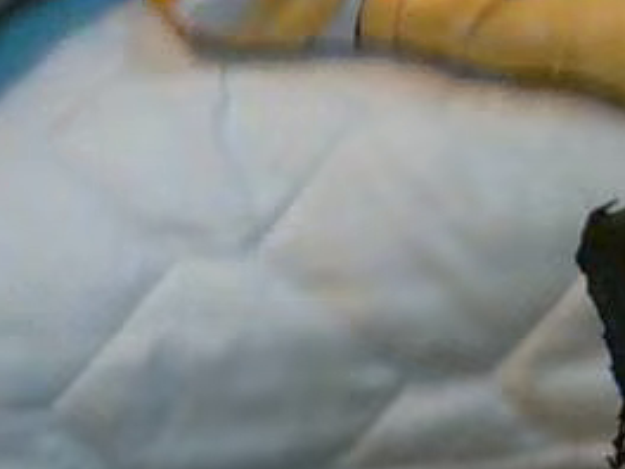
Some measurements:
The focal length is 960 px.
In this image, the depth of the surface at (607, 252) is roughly 0.11 metres.
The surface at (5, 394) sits 0.39 metres from the camera.
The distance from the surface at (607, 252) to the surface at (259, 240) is 0.31 metres.
